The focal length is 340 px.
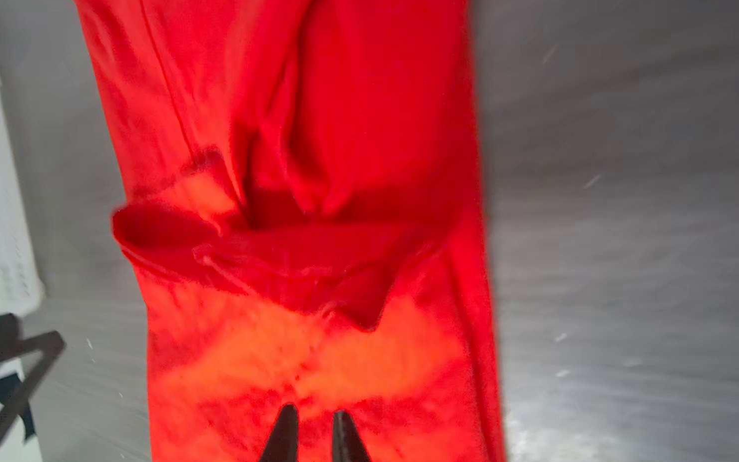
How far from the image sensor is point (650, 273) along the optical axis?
0.442 ft

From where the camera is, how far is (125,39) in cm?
22.5

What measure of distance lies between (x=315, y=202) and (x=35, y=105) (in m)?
0.371

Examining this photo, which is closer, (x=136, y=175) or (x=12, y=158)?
(x=136, y=175)

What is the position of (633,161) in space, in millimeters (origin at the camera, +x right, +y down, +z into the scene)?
(89, -22, 132)

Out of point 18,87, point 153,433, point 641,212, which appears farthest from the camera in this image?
point 18,87

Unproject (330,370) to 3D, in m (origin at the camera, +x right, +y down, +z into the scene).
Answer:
(-0.023, 0.072, 0.182)

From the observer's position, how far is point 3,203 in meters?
0.342

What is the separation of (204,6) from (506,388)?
241 mm

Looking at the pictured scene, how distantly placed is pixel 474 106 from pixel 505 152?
0.022 m

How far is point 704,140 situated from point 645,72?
1.06 inches

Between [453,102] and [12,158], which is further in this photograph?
[12,158]

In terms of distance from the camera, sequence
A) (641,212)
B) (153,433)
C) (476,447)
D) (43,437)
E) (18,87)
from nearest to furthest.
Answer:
1. (641,212)
2. (476,447)
3. (153,433)
4. (18,87)
5. (43,437)

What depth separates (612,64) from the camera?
13.1 centimetres

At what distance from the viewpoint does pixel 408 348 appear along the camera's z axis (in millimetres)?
164

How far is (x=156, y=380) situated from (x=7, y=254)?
314mm

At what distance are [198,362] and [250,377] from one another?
46mm

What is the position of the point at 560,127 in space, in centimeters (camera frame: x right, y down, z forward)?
(7.0, -3.6, 13.9)

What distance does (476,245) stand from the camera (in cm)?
15.2

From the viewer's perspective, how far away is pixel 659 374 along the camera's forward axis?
138 mm

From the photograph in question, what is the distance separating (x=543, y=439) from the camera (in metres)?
0.157

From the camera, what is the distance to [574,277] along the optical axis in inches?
5.66

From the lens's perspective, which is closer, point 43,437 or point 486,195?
point 486,195
